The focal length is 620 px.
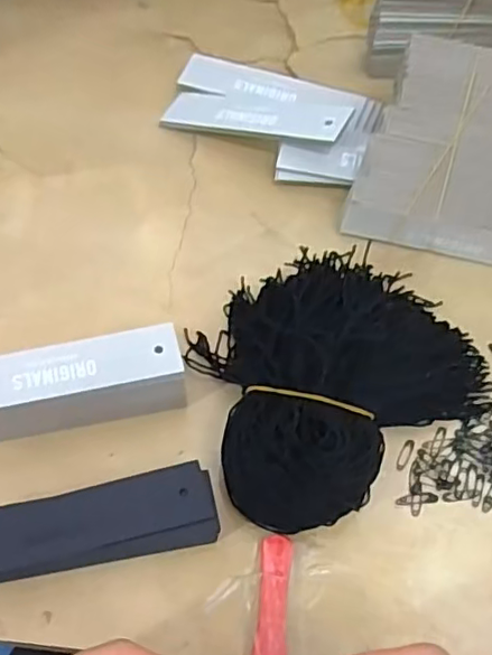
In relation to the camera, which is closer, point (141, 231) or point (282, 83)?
point (141, 231)

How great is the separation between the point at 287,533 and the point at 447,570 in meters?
0.080

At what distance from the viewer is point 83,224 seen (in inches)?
16.64

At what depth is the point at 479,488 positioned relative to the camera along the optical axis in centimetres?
33.1

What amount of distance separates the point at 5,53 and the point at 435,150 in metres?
0.314

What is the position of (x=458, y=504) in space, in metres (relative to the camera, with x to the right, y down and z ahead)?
(0.109, 0.093, 0.326)

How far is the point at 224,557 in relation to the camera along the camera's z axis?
29.5cm

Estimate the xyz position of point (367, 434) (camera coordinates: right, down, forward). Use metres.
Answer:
(0.059, 0.055, 0.314)

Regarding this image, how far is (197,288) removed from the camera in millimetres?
399

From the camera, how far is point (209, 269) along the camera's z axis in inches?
16.07

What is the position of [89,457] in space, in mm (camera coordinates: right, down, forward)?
(-85, 70, 325)

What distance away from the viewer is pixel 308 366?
321 millimetres

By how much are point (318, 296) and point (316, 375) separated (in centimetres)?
5.7

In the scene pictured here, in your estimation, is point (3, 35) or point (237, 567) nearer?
point (237, 567)

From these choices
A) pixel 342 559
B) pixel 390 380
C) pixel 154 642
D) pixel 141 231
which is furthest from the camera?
pixel 141 231

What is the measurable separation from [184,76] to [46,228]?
154mm

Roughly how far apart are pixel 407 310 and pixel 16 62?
1.110 feet

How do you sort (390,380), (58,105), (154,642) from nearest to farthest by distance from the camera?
(154,642)
(390,380)
(58,105)

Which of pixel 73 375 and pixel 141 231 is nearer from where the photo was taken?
pixel 73 375

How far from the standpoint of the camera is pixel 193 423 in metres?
0.343

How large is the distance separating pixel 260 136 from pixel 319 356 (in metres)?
0.200

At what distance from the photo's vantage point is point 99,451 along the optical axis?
1.076 feet

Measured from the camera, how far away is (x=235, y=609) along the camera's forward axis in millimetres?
281
